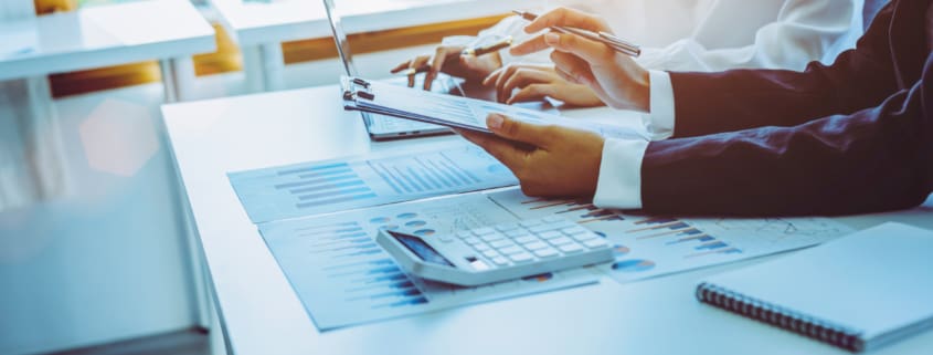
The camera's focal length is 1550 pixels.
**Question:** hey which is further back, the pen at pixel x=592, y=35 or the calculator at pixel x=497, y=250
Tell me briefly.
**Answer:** I think the pen.

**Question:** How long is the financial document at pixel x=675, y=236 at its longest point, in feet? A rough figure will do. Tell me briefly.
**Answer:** close to 1 ft

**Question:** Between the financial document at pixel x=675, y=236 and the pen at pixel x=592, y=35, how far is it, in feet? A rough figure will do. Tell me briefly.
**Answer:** Somewhere around 1 ft.

